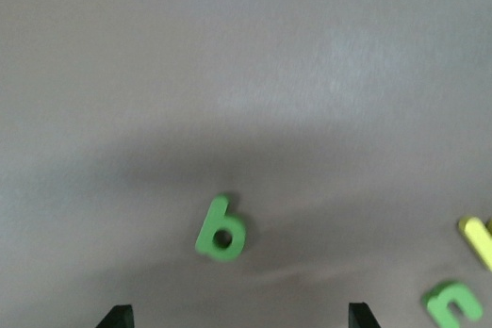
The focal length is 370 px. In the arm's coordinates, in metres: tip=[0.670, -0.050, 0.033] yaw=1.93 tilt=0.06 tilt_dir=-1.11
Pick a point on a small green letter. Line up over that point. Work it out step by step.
Small green letter: pixel (221, 240)
Where the gripper would land: (249, 277)
Error right in the picture: about -0.015 m
Error up in the picture: about 0.020 m
Picture right, in the arm's axes = (cos(yaw), sin(yaw)) = (cos(1.93), sin(1.93)) = (-0.352, 0.936)
Picture up, in the arm's axes = (-sin(yaw), cos(yaw)) = (-0.936, -0.352)
Move = error right * picture right + error up * picture up = -0.015 * (-0.352, 0.936) + 0.020 * (-0.936, -0.352) = (-0.013, -0.021) m
Goal = tip + move = (0.670, -0.050) + (-0.013, -0.021) = (0.657, -0.071) m
Length of the move = sqrt((-0.013)^2 + (-0.021)^2) = 0.025 m
Lined up before the move (within 0.02 m)? 0.025 >= 0.02, so no
